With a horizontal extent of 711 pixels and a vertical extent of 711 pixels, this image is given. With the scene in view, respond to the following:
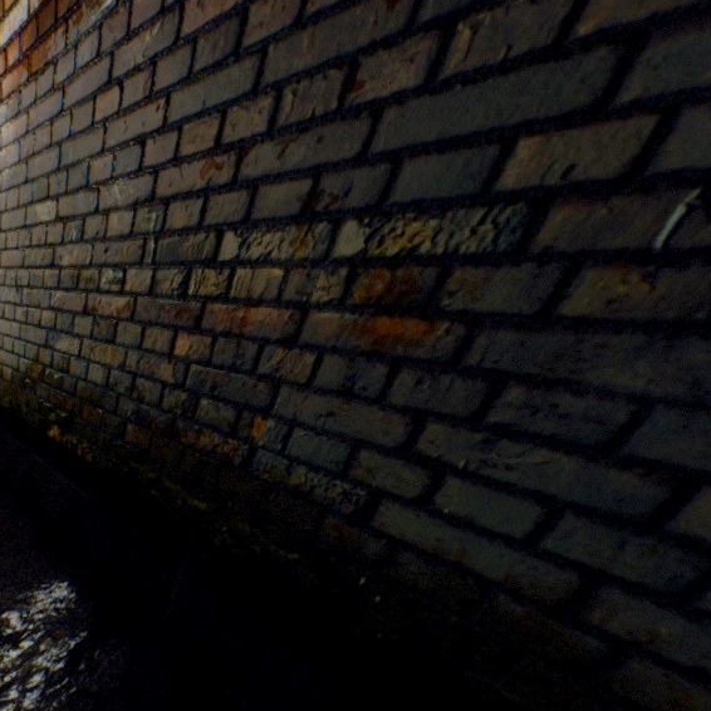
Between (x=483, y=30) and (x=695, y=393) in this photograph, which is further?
(x=483, y=30)

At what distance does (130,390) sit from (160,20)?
39.7 inches

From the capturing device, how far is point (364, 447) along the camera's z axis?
75 cm

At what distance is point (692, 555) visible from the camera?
1.52 feet

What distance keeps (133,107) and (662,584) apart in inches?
58.2

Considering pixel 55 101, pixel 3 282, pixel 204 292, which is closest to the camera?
pixel 204 292

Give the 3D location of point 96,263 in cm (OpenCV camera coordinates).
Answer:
(-85, -31, 136)

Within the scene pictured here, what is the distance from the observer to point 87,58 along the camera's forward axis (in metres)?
1.20

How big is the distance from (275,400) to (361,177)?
0.49 metres

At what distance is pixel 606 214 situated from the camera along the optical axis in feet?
1.54

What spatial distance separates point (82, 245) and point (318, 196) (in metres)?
1.09

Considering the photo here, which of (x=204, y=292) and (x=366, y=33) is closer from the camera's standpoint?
(x=366, y=33)

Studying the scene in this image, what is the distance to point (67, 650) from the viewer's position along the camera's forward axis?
3.53 ft

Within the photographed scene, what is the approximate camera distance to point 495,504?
605 millimetres

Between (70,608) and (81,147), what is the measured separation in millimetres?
1386

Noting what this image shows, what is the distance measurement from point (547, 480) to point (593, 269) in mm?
291

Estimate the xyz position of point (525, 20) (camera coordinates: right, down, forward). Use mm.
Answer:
(216, -424, 494)

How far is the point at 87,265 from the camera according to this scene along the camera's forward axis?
1.40 meters

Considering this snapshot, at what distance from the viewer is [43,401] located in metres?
1.87

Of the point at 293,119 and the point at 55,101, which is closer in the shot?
the point at 293,119

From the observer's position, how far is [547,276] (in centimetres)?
52

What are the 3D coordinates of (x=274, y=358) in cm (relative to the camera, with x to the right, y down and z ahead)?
(-17, 1, 87)

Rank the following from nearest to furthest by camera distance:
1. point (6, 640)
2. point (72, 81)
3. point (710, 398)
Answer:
point (710, 398) < point (6, 640) < point (72, 81)
